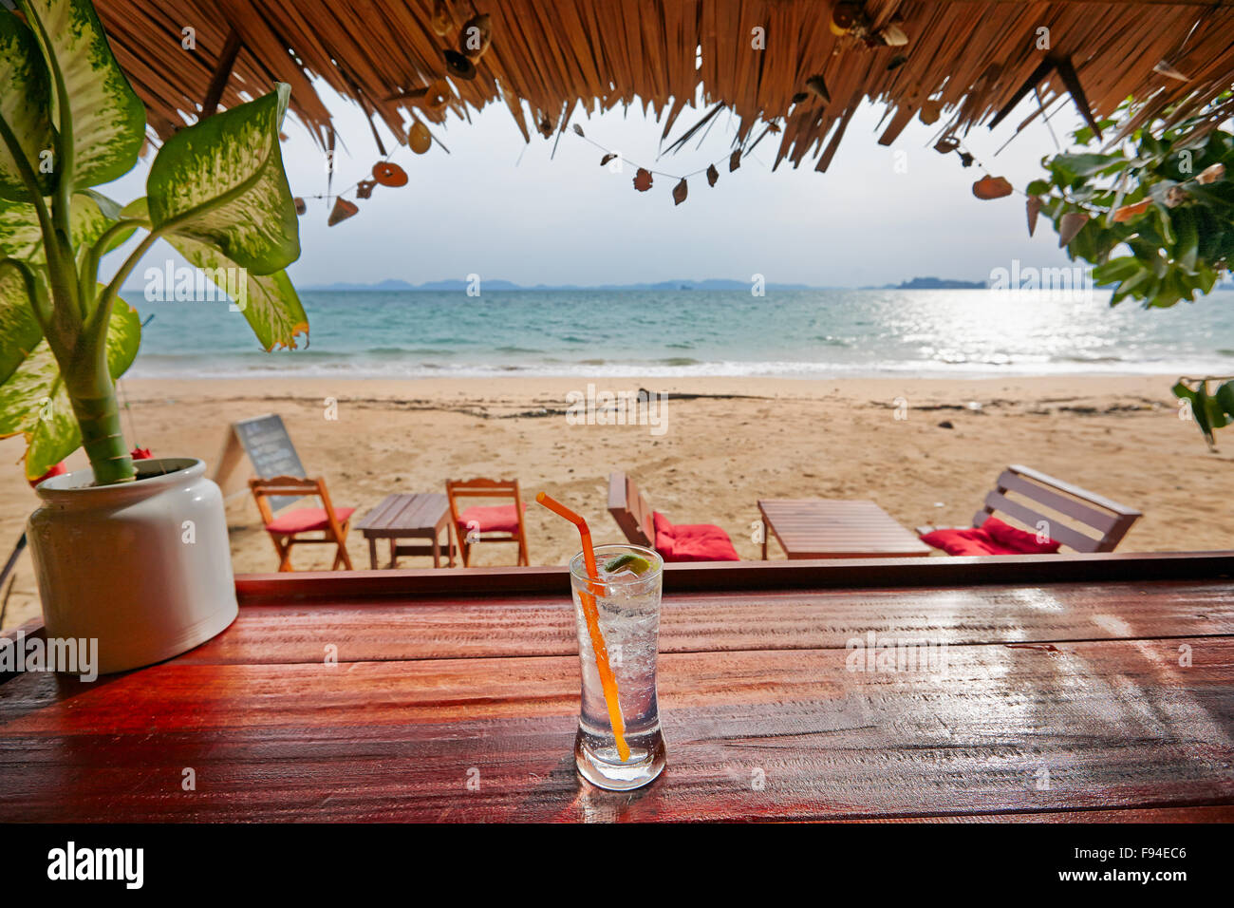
The camera depth at the clear drink is 50 centimetres.
Looking at the white ceramic pot and the orange drinking straw, the one further back is the white ceramic pot.
The camera is separated from point column 154, row 63 by 79 centimetres.
In terms of distance to the camera, between point column 649, row 766 and point column 66, row 578 the larger belongs to point column 66, row 578.
